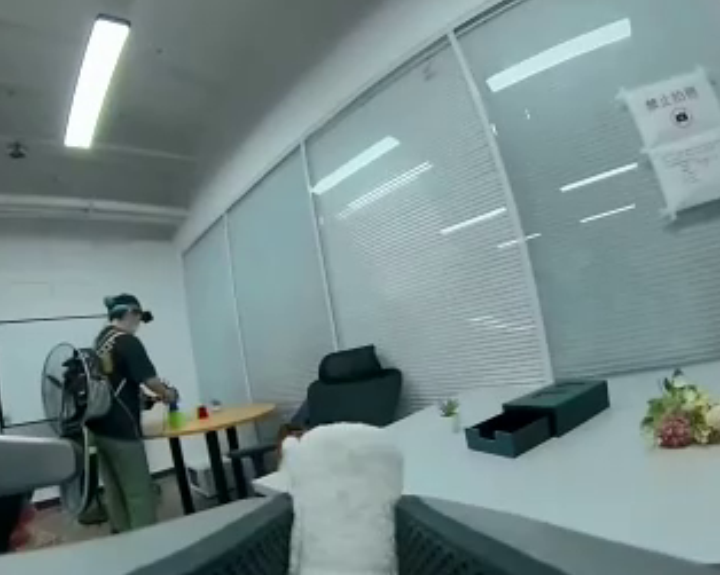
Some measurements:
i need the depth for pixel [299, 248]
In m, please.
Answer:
approximately 2.254 m
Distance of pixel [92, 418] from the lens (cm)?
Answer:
approximately 140.4 cm
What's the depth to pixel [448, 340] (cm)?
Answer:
approximately 152.6 cm
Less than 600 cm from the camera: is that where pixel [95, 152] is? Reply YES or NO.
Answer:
YES
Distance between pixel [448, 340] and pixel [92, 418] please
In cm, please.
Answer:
approximately 181.4 cm
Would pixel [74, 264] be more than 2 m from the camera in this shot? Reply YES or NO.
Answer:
YES
